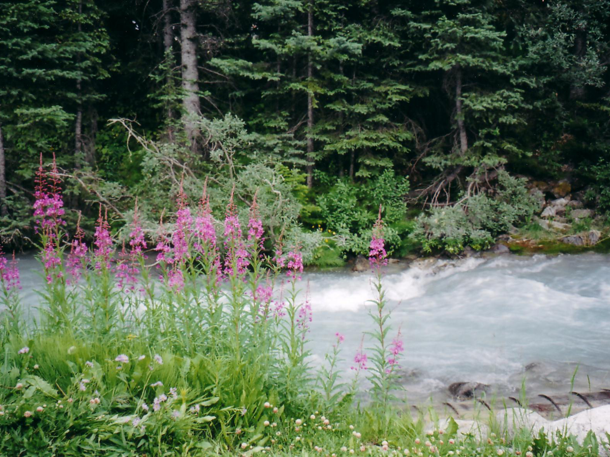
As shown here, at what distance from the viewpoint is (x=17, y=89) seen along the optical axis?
9631 mm

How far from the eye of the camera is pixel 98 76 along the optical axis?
36.3ft

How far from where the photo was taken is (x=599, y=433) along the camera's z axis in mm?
2794

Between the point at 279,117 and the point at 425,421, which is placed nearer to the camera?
the point at 425,421

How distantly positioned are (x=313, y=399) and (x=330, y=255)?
7.03 meters

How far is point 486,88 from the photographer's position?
1093cm

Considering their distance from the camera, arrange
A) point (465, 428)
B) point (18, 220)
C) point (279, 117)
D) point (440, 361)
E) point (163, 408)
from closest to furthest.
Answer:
1. point (163, 408)
2. point (465, 428)
3. point (440, 361)
4. point (18, 220)
5. point (279, 117)

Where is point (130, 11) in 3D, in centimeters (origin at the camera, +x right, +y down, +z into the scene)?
(-476, -594, 1253)

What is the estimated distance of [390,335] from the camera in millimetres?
6296

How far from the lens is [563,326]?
667cm

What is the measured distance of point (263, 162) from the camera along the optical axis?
10.3 m

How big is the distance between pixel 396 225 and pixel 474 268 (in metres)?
2.30

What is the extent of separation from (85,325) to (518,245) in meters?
9.14

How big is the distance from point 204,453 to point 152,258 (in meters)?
8.69

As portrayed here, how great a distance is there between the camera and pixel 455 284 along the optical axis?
879 cm

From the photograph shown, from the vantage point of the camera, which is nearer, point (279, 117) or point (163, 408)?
point (163, 408)

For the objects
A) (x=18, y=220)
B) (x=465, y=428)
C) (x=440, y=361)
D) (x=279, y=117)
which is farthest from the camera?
(x=279, y=117)

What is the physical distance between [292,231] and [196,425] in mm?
6735

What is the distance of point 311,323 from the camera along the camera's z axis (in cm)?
696

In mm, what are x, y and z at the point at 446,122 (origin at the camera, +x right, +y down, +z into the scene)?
(3972, -2955, 12682)

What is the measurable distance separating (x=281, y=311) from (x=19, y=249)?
9045mm

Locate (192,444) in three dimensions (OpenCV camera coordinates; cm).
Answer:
(-62, 120, 253)

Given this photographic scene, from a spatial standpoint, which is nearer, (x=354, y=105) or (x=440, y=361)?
(x=440, y=361)
